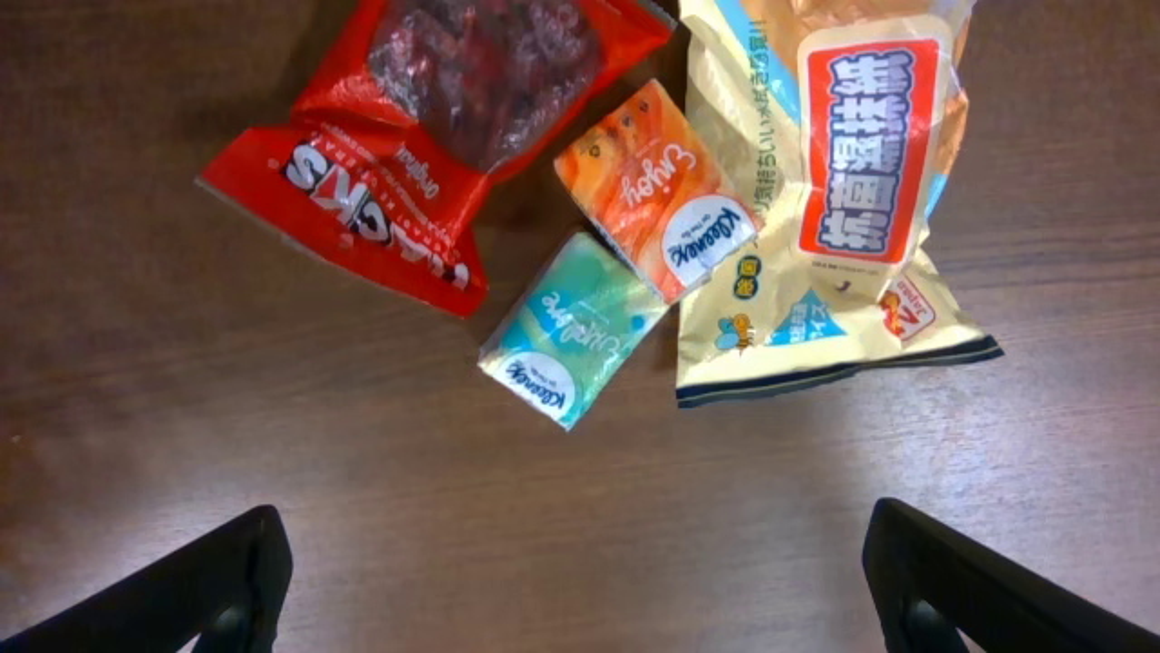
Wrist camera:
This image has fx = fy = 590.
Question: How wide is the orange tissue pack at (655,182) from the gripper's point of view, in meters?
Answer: 0.050 m

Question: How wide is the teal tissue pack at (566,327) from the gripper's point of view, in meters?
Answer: 0.072 m

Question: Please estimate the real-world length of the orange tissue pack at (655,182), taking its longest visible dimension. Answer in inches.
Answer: 2.9 in

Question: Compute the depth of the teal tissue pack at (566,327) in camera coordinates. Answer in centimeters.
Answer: 24.9 cm

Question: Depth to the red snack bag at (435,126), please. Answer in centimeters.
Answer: 22.4 cm

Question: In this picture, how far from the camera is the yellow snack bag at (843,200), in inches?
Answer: 9.5 in

